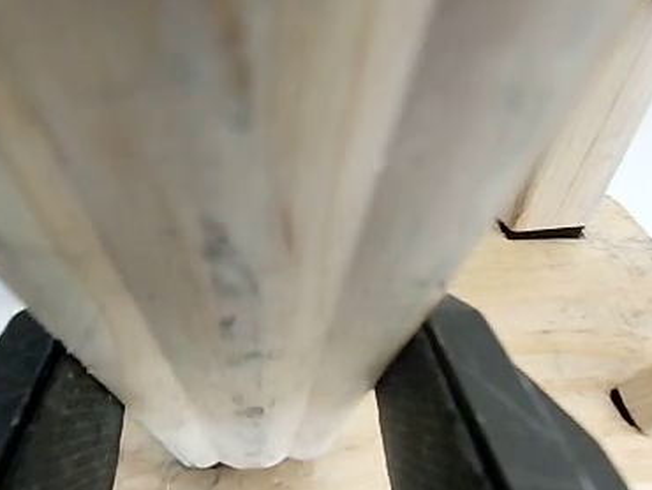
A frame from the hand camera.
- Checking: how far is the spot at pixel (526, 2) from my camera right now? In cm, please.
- 4 cm
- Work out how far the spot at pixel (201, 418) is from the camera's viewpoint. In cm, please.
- 8 cm
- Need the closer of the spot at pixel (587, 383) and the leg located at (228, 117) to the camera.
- The leg located at (228, 117)
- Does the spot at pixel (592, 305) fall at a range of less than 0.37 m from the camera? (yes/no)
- Yes
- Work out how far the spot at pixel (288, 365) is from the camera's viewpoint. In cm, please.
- 7 cm
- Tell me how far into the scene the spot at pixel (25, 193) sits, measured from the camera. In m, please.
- 0.04 m
